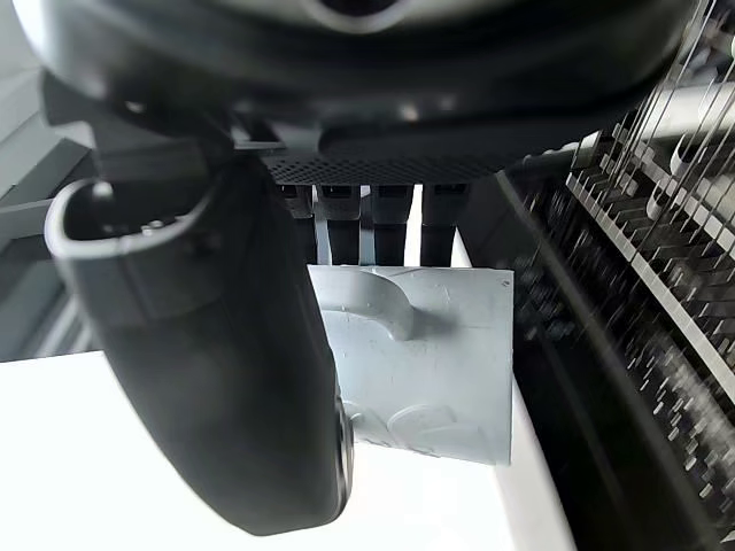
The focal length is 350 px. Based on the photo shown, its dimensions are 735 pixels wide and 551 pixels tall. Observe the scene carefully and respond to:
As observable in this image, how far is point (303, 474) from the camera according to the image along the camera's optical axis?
0.070 metres

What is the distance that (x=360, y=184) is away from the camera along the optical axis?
79 millimetres

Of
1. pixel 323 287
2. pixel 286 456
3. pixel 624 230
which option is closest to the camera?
pixel 286 456

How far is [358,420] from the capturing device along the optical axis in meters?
0.112

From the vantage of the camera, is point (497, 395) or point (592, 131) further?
point (497, 395)

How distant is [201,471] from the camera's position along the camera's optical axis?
2.39 inches

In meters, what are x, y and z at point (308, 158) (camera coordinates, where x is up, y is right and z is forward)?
(0.021, -0.011, 0.060)

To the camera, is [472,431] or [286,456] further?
[472,431]

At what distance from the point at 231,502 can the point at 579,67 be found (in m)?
0.090

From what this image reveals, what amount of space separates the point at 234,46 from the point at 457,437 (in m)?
0.112

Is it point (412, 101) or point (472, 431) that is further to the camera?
point (472, 431)

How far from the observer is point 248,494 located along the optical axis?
0.067 m

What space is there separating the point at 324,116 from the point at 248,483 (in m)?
0.066

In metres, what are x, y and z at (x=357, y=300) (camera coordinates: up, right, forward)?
(-0.006, -0.004, 0.100)

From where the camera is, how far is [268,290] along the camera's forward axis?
5.4 centimetres

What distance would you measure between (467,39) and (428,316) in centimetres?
8.5

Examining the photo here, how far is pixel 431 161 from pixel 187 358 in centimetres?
5.2

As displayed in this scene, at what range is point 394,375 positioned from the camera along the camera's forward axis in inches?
4.40

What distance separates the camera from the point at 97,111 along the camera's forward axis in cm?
4.5

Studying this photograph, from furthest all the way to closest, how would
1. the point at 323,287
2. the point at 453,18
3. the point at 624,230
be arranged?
1. the point at 624,230
2. the point at 323,287
3. the point at 453,18

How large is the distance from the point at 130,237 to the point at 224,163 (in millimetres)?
15

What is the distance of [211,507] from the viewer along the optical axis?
0.218ft

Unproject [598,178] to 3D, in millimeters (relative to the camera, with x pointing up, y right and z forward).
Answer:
(159, 352, 538)
